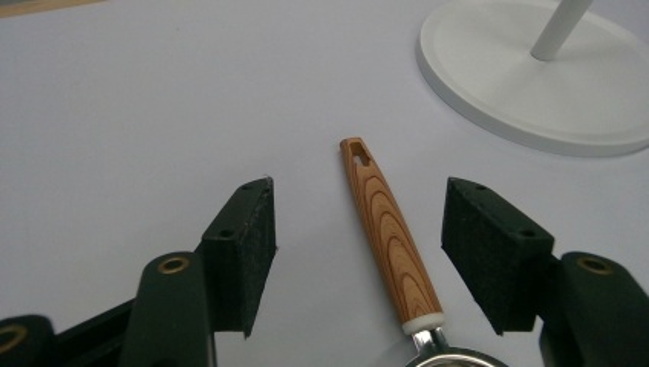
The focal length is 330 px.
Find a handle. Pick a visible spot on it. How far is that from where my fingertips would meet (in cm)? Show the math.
Where the fingertips would meet: pixel (352, 205), depth: about 11.4 cm
Handle: pixel (397, 259), depth: about 15.8 cm
Ahead = object depth - fingertip depth = 15.8 - 11.4 = 4.4 cm
Right of the fingertips: about 2.5 cm
Down from the fingertips: about 2.8 cm
Total distance = sqrt(ahead^2 + right^2 + down^2) = sqrt(4.4^2 + 2.5^2 + 2.8^2) = 5.8 cm
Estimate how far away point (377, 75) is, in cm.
27.2
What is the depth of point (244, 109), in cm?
24.2
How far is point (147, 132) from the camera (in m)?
0.225
